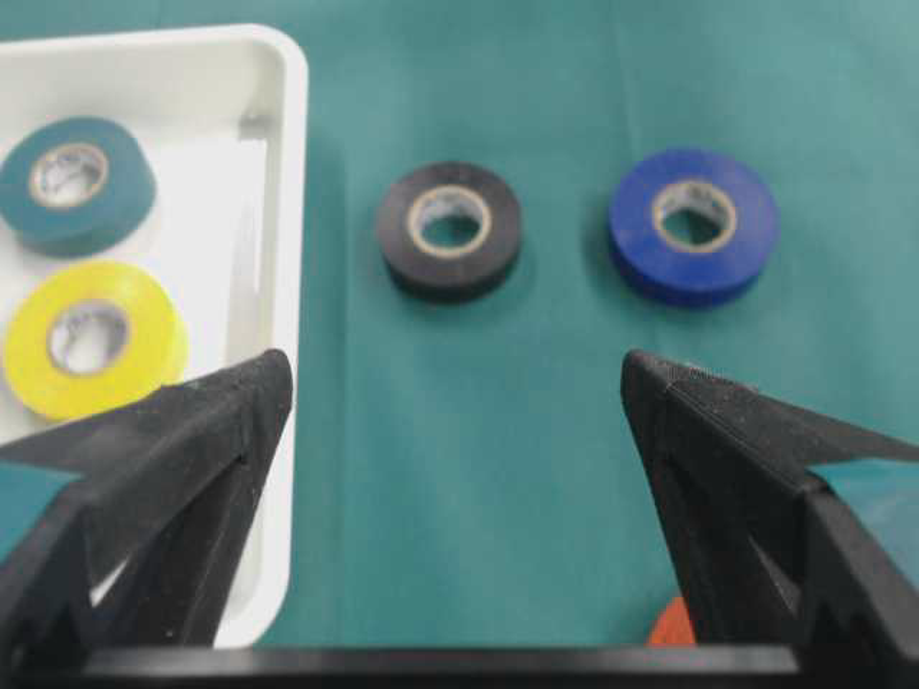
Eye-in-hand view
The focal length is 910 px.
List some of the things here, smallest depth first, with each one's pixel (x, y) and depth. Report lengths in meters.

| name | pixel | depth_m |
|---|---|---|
| blue tape roll | [665, 269] | 0.403 |
| yellow tape roll | [95, 338] | 0.414 |
| black tape roll | [427, 194] | 0.426 |
| blue tape roll | [71, 187] | 0.455 |
| white tray | [217, 115] | 0.472 |

